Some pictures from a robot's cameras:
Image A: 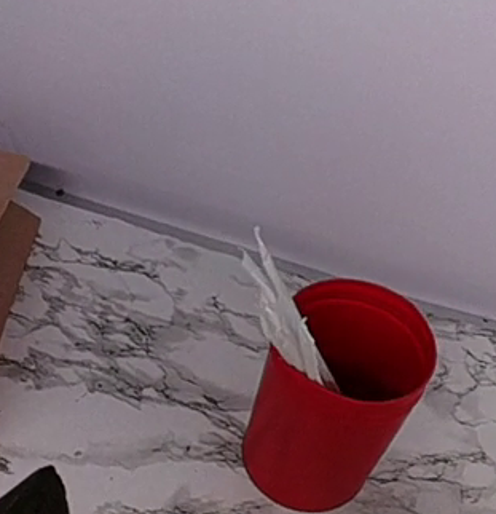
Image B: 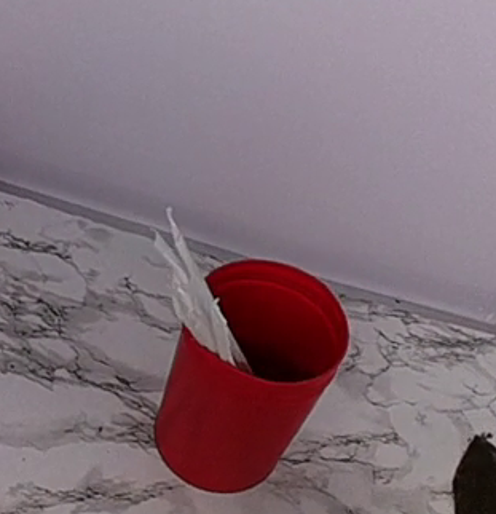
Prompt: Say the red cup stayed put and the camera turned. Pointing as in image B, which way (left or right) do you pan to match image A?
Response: left

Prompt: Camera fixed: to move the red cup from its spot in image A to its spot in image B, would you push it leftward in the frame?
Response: yes

